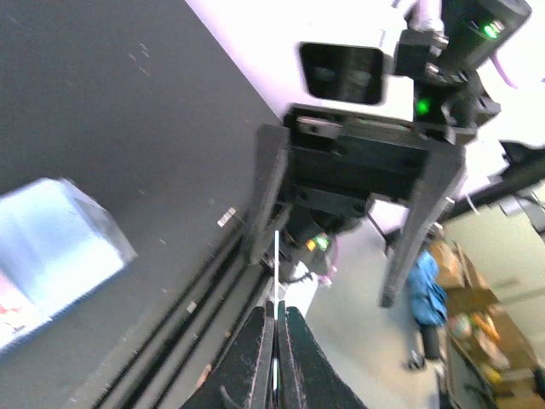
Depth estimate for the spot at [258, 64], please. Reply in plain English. Maybe 72.5 centimeters.
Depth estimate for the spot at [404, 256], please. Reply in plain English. Maybe 15.1 centimeters.
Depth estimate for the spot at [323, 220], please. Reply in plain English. Maybe 46.1 centimeters.
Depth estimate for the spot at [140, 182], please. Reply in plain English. Maybe 37.3 centimeters.
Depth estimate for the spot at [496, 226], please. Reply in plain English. Maybe 300.8 centimeters.
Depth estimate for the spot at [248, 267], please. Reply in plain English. Maybe 43.5 centimeters.
